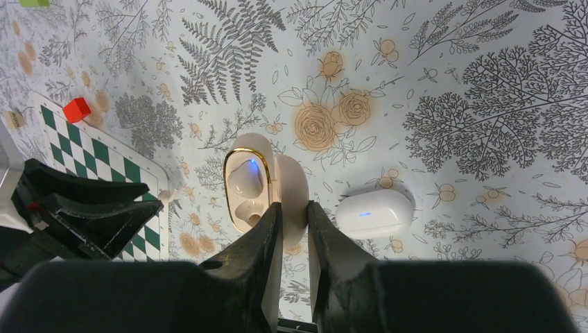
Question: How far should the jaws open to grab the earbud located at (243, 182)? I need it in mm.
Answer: 16 millimetres

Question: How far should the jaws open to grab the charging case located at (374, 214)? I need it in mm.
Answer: 38 millimetres

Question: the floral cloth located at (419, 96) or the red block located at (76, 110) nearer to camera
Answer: the floral cloth

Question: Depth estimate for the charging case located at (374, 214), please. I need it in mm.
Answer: 242 millimetres

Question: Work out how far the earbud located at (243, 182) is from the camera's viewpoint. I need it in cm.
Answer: 14.2 centimetres

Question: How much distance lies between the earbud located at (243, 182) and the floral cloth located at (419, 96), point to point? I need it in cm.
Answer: 14.7 centimetres

